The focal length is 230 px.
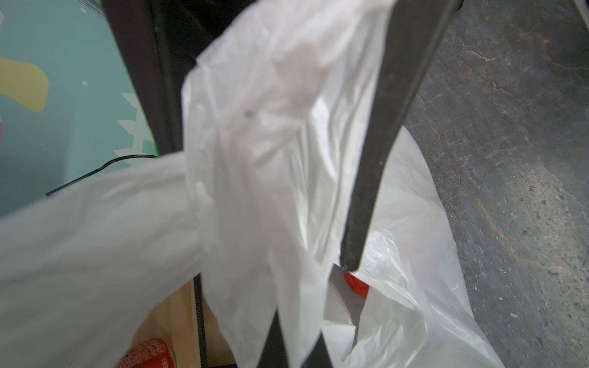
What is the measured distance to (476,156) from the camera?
0.319 metres

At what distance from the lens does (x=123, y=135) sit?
0.461 metres

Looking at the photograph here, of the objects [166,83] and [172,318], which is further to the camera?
[172,318]

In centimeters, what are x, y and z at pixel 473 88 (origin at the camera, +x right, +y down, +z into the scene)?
(27.1, -13.6, 33.6)

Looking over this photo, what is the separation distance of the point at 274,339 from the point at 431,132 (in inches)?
14.74

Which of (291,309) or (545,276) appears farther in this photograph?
(545,276)

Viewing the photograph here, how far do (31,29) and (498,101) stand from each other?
729 millimetres

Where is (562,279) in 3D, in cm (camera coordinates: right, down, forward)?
(31.3, 10.5, 26.3)

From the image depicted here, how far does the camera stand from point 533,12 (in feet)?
1.055

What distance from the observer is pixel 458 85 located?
34.5 centimetres

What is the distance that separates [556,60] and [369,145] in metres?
0.446

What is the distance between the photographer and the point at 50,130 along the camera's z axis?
0.363m

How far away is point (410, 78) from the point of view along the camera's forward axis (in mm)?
48

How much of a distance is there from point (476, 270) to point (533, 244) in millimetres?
69

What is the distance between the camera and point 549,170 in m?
0.284

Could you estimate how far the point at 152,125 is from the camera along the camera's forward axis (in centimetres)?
6.8

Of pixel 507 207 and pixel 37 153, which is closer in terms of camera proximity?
pixel 507 207

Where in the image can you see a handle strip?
(265, 142)
